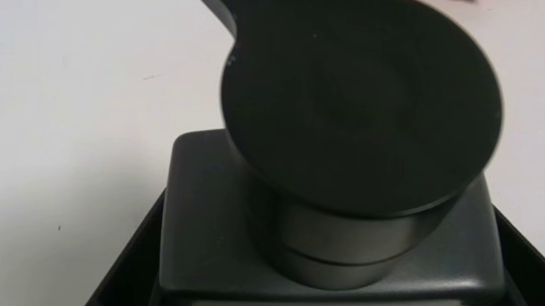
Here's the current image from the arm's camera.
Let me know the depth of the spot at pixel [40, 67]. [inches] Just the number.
9.4
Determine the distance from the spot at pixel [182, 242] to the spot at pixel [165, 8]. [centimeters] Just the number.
20.2
